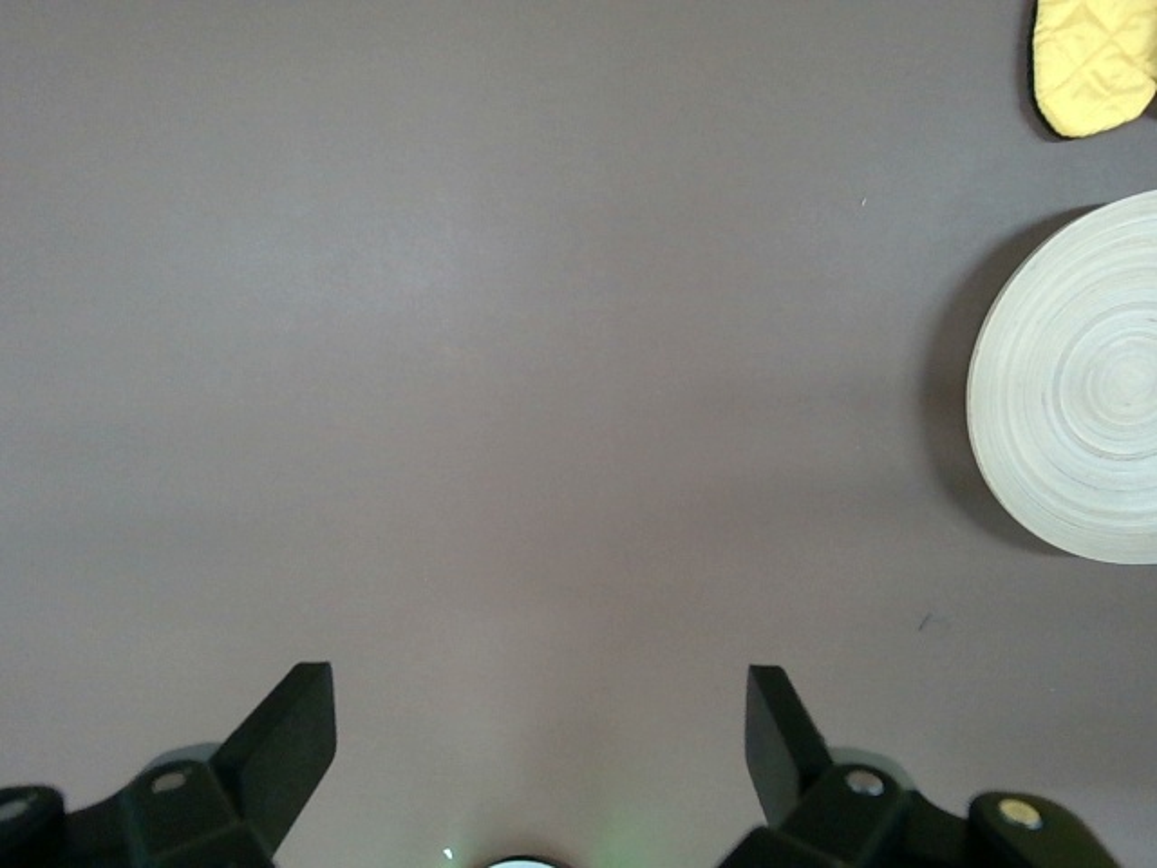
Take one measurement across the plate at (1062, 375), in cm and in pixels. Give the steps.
Actual size: about 25.8 cm
Opposite edges: (1062, 230), (1062, 548)
Size in pixels = 548 - 230 = 318 px
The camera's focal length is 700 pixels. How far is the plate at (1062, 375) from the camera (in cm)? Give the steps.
Depth = focal length * actual size / size in pixels = 700 * 25.8 / 318 = 56.8 cm
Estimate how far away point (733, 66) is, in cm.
55.7
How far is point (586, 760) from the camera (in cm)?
67.6
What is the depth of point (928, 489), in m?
0.615
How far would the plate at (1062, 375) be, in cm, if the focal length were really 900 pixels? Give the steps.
Depth = focal length * actual size / size in pixels = 900 * 25.8 / 318 = 73.0 cm
